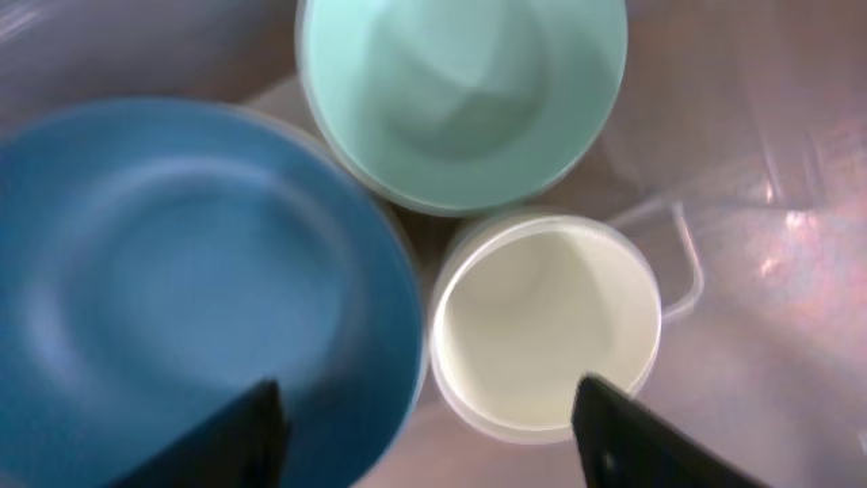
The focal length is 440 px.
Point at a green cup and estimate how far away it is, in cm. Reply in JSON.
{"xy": [462, 87], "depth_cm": 21.7}
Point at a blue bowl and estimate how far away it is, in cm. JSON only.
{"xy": [206, 275], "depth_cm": 22.9}
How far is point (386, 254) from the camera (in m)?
0.19
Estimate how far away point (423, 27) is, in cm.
21.0
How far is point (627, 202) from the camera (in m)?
0.25
